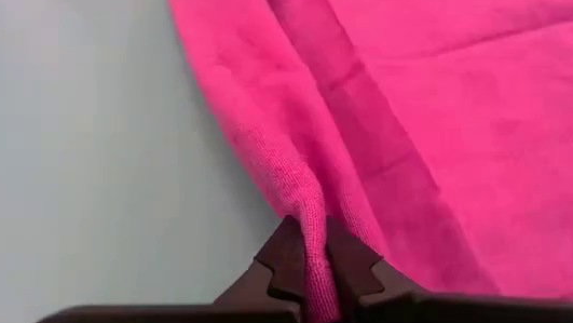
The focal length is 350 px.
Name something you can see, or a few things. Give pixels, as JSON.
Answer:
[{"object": "towel", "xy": [438, 138]}]

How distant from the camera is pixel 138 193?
169 millimetres

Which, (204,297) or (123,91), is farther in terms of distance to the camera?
(123,91)

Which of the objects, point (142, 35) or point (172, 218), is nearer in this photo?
point (172, 218)

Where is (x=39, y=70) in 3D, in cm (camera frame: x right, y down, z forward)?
(-16.6, -6.1, 22.5)

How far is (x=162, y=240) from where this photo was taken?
6.12 inches

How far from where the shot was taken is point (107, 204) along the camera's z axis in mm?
167

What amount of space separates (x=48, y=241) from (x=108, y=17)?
172mm

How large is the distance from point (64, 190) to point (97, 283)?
57 millimetres

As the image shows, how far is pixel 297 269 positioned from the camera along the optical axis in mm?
70

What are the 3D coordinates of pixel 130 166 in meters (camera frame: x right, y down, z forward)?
(-0.082, 0.003, 0.179)

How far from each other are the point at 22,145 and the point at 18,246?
0.07 m

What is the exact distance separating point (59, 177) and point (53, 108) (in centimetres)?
5.4

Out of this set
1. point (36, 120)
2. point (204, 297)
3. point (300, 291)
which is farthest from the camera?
point (36, 120)

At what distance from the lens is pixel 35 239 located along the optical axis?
158 mm

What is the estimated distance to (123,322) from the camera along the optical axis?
0.03 m

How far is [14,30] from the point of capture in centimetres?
25.1

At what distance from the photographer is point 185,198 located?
167 millimetres
